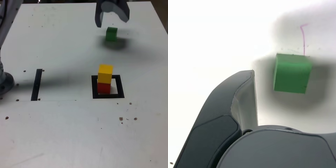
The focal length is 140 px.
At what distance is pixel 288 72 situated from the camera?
16.9cm

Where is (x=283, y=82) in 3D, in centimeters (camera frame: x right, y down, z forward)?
(4.0, -0.2, 17.6)

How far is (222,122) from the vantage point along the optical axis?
0.071m

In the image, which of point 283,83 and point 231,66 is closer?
point 283,83

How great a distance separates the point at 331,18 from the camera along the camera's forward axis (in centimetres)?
16.8

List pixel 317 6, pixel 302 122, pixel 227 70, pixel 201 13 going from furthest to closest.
pixel 302 122 > pixel 227 70 > pixel 201 13 > pixel 317 6

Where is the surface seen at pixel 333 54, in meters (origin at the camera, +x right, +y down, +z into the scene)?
(0.112, -0.040, 0.186)

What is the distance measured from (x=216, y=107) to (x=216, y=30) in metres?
0.147

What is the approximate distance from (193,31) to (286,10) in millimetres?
133

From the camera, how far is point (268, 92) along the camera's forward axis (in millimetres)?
226

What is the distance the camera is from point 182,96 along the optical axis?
25.2 cm

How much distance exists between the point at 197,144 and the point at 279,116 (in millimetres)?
198

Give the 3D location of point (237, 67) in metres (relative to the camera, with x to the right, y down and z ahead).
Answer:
(-0.022, -0.025, 0.213)

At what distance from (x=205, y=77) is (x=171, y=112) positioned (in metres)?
0.116

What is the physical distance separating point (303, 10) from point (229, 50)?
11.2 centimetres

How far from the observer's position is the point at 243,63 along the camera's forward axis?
209mm

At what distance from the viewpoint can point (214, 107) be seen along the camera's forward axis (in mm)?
81

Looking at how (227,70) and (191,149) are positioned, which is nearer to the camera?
(191,149)

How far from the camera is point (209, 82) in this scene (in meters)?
0.232

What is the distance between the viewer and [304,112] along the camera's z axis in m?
0.233

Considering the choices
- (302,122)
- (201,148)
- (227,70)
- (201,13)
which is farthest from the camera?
(302,122)

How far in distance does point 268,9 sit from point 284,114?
16.7 cm

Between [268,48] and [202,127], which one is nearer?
[202,127]
